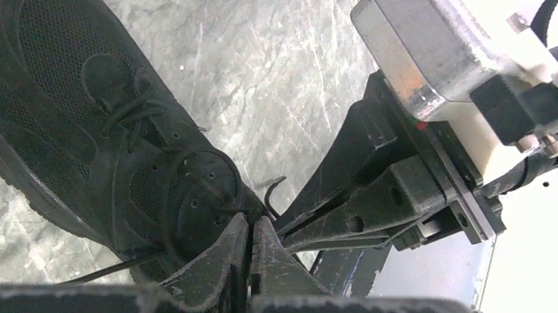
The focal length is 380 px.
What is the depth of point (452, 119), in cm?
13.3
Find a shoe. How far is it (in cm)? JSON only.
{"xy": [89, 136], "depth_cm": 19.4}
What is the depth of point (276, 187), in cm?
38.2
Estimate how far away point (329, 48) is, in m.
0.45
